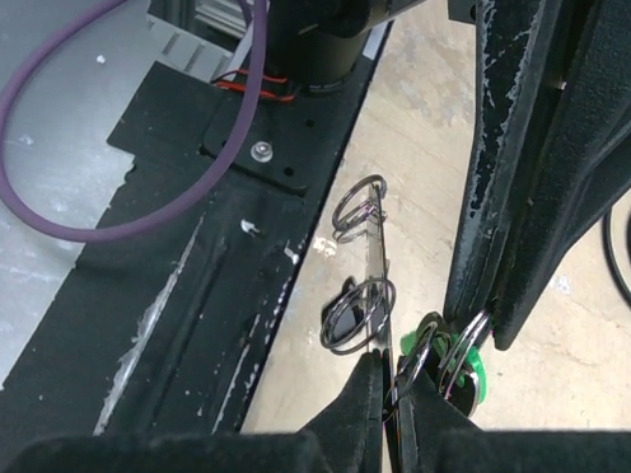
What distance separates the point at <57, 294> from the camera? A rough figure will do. approximately 0.30 m
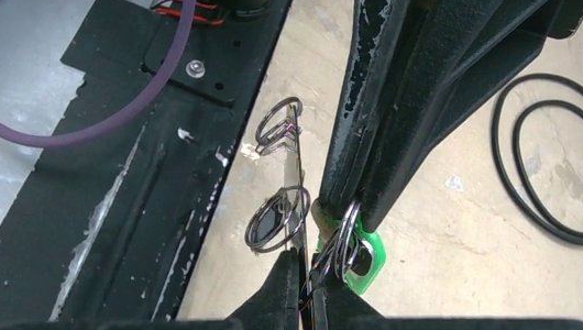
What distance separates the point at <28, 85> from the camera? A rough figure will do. approximately 0.31 m
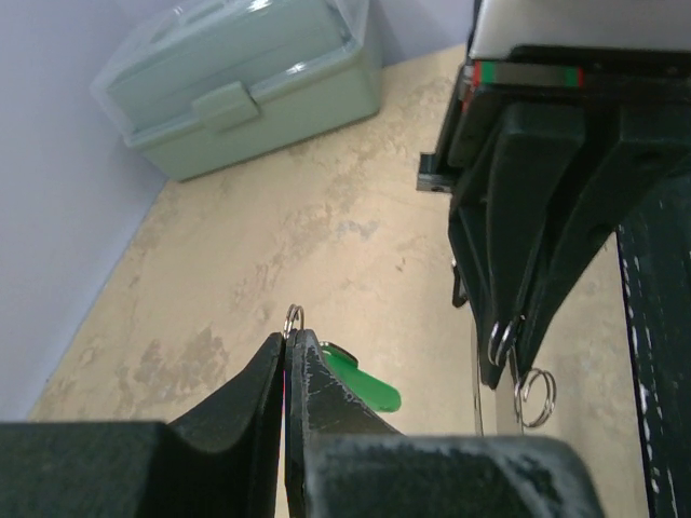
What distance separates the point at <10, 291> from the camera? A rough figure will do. approximately 0.63 m
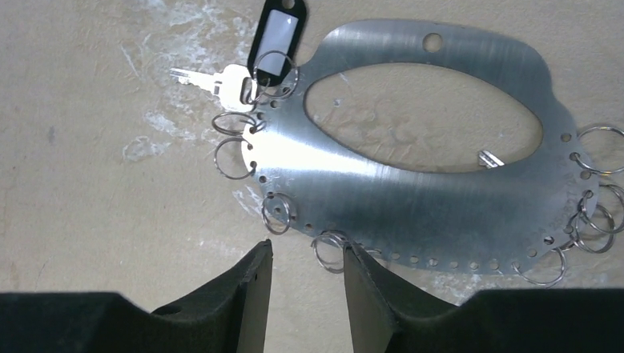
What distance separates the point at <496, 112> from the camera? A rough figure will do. approximately 0.17 m
